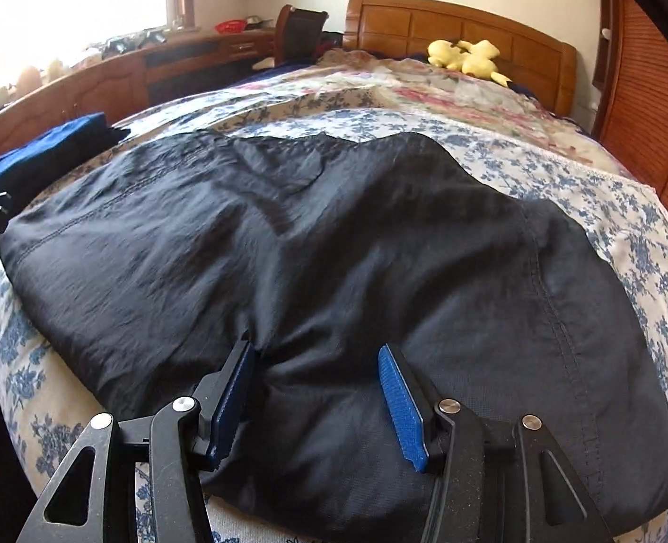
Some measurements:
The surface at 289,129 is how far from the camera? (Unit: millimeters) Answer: The estimated depth of the surface at 289,129 from the camera is 442 mm.
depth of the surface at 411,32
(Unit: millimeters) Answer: From the viewpoint of this photo, the surface at 411,32 is 1249 mm away.
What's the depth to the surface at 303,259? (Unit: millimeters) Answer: From the lens, the surface at 303,259 is about 141 mm away.
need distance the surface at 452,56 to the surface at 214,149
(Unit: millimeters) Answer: The distance of the surface at 452,56 from the surface at 214,149 is about 1511 mm.
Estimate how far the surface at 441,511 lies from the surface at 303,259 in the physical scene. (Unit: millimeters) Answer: From the surface at 303,259 to the surface at 441,511 it is 119 mm.
